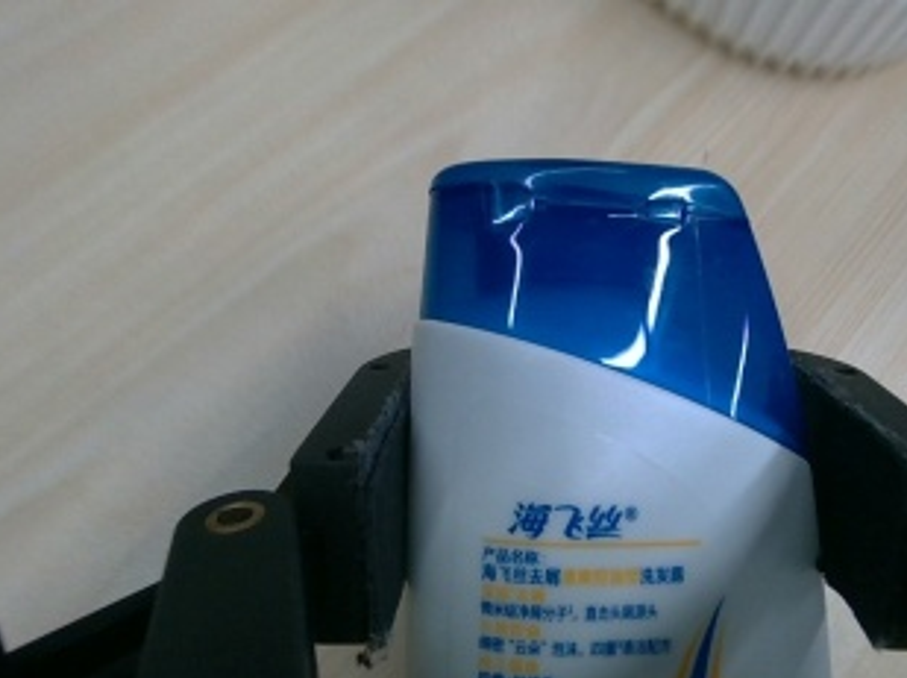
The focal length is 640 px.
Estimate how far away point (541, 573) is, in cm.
7.4
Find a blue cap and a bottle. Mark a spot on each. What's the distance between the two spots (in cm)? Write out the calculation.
Blue cap: pixel (594, 256), depth ≈ 7.7 cm
Bottle: pixel (614, 579), depth ≈ 7.4 cm
Difference in the image plane ≈ 3.8 cm
Depth difference = 7.7 - 7.4 = 0.3 cm
Straight-line distance = √(difference in the image plane² + depth difference²) = √(3.8² + 0.3²) = 3.8 cm
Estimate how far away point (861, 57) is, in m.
0.180
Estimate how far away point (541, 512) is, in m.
0.075
